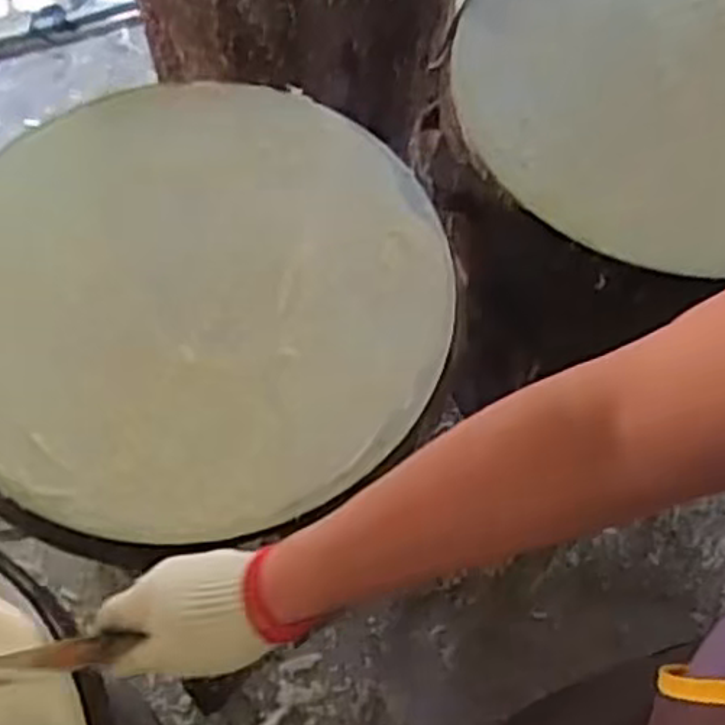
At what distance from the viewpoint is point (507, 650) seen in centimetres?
140.7

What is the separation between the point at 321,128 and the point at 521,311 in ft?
0.983

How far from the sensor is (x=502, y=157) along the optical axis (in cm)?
78.5

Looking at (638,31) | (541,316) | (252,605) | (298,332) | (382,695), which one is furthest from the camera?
(382,695)

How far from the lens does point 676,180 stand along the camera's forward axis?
0.769 meters

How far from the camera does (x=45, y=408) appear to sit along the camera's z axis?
671mm

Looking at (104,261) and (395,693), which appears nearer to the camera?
(104,261)

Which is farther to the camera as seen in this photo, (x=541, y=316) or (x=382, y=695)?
(x=382, y=695)

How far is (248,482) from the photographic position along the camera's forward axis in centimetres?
65.5

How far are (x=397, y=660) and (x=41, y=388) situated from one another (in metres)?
0.856

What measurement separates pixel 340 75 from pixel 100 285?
46.8 centimetres

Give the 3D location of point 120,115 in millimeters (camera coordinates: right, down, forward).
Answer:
(-192, -195, 792)

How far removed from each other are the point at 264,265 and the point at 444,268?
0.135 metres

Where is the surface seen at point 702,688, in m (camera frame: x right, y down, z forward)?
(0.116, 0.111, 0.310)

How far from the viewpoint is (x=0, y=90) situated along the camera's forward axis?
1894 millimetres

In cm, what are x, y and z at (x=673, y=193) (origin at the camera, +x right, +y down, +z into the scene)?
(24.8, -13.3, 76.4)

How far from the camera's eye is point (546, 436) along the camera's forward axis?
444 mm

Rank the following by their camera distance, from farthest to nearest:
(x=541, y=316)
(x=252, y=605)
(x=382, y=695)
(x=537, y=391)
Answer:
(x=382, y=695) → (x=541, y=316) → (x=252, y=605) → (x=537, y=391)

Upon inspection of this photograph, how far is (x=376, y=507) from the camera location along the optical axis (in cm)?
49.8

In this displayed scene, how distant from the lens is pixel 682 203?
76.1 centimetres

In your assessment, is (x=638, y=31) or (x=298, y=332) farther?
(x=638, y=31)

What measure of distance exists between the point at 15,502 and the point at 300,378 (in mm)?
214

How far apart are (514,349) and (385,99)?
0.327 metres
